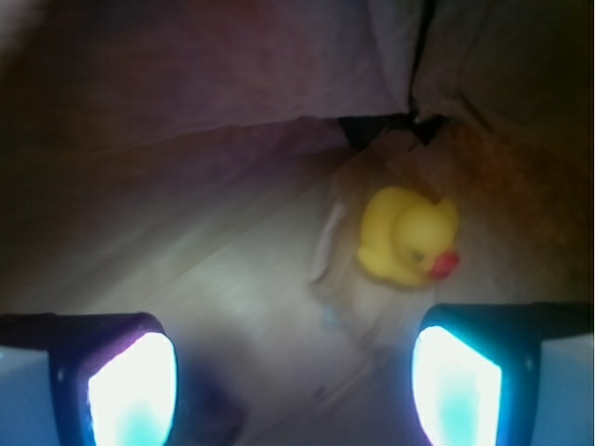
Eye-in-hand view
Query: How far is point (319, 310) from where the picture was taken?
A) 11.5 cm
B) 3.4 cm
C) 21.0 cm
D) 6.3 cm
Result: A
Query: How far is point (304, 285) from where the picture was taken?
A) 11.8 cm
B) 5.6 cm
Result: A
Query: How far does point (215, 337) lie from the point of view of this shot?
A) 8.0 cm
B) 11.3 cm
C) 5.7 cm
Result: B
Query: distance camera point (362, 331)
A) 6.4 cm
B) 11.2 cm
Result: B
Query: How much distance separates the camera from point (370, 402)?
A) 21.8 cm
B) 10.4 cm
C) 5.0 cm
D) 45.5 cm
Result: B
Query: does point (380, 353) exceed 20 cm in distance from the camera
A) Yes
B) No
Result: B
